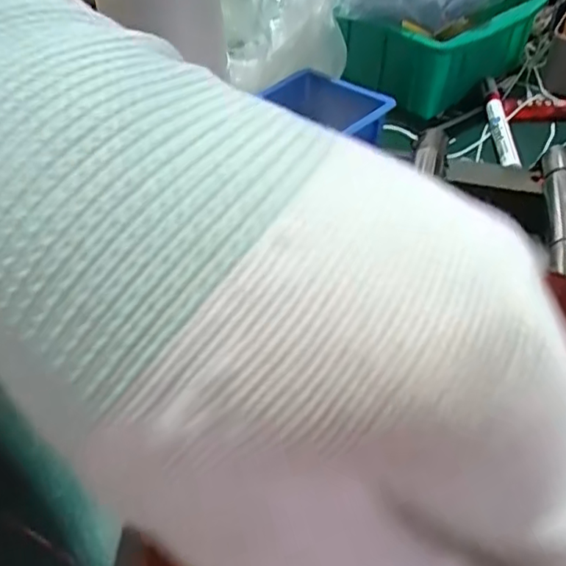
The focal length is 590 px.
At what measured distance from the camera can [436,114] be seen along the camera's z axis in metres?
0.57

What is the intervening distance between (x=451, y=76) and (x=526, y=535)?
0.54 metres

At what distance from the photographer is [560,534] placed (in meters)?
0.07

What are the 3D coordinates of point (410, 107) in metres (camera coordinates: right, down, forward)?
(0.119, -0.164, 0.549)

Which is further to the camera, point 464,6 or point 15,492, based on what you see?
point 464,6

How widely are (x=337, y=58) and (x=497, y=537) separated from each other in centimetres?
51.9

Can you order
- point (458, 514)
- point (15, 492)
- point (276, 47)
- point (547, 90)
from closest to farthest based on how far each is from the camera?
point (458, 514) → point (15, 492) → point (276, 47) → point (547, 90)

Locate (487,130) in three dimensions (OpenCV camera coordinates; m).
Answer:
(0.189, -0.141, 0.541)

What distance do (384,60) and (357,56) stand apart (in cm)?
3.5

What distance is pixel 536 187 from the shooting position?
44.8 centimetres

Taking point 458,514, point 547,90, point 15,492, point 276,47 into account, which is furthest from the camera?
point 547,90

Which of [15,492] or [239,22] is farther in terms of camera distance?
[239,22]

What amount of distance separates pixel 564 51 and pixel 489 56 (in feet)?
0.23

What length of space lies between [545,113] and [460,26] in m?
0.12

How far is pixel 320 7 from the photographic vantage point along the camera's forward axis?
0.50m

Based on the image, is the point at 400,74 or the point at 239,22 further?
the point at 239,22

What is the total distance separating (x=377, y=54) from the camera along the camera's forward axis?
56.5 centimetres

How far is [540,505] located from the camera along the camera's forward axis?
7.5 centimetres

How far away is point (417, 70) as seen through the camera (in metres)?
0.53

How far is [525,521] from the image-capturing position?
0.07m

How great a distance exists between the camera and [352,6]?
556 mm

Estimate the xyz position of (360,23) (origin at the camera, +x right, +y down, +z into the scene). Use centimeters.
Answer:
(7.5, -25.0, 56.6)

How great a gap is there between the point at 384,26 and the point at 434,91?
7.7 cm
